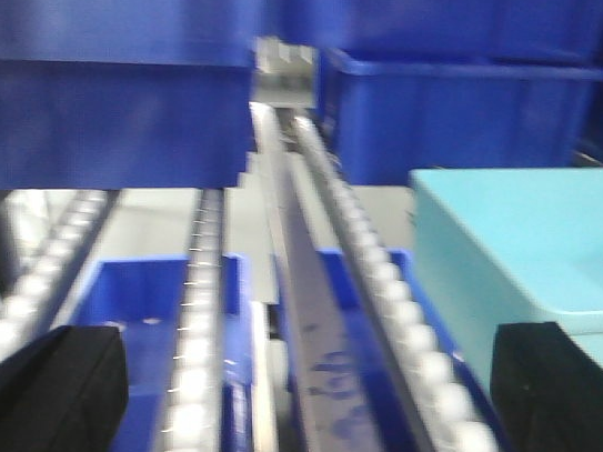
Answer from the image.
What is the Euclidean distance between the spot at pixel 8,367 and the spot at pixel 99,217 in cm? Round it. 62 cm
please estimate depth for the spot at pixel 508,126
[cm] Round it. 74 cm
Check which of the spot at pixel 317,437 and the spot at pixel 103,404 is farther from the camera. the spot at pixel 317,437
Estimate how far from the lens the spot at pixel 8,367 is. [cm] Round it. 10 cm
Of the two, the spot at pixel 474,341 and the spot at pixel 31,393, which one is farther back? the spot at pixel 474,341
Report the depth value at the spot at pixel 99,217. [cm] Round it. 68 cm
